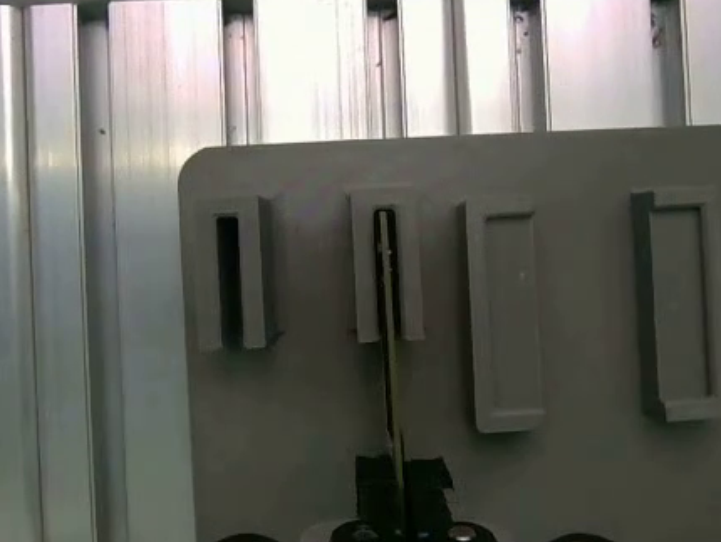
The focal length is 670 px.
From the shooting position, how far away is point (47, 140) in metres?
0.179

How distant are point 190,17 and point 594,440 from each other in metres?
0.157

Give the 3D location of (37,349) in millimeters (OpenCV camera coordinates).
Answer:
(-88, 21, 181)

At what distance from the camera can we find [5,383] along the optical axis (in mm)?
182

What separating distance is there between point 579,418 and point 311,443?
70 mm

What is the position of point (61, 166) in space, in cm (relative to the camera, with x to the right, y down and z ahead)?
(-8.2, -2.9, 17.9)

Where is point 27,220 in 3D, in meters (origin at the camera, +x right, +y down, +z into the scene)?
(-0.092, -0.014, 0.181)

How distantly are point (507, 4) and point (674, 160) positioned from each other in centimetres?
6.2

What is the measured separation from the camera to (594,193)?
17.3 centimetres

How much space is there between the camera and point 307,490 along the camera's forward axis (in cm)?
17.6

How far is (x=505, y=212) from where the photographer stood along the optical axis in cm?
16.3

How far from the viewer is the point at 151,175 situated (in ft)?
0.588

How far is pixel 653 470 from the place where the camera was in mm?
178

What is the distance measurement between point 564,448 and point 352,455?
0.182 ft

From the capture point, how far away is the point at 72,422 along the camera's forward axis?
0.599ft

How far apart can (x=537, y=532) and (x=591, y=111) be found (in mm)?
114

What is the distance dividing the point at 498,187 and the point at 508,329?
3.7 cm

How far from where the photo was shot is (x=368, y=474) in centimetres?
15.2
